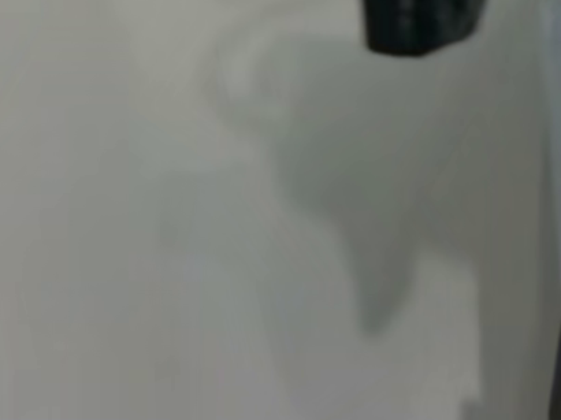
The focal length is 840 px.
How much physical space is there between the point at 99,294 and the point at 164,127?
0.06m

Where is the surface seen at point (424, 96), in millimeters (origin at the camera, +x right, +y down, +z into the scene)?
(49, -39, 284)

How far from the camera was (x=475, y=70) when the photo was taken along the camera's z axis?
284 mm

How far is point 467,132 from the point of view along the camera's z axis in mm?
277

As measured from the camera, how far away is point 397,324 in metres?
0.26

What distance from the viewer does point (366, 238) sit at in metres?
0.27

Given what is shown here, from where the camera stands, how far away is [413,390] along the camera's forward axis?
25.5cm

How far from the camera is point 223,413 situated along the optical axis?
0.866 feet

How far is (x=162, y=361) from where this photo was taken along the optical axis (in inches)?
10.65

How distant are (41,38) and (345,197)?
0.13 m

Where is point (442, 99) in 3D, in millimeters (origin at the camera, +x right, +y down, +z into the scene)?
(55, -38, 282)

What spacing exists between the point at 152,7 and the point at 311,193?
94mm

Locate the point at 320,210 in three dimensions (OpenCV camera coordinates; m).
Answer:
(0.013, 0.000, 0.279)

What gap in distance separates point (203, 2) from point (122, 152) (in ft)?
0.21

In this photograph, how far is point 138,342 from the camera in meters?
0.27

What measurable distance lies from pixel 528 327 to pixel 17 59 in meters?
0.20

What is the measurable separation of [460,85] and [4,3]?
173mm

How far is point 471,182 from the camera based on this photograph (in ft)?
0.89
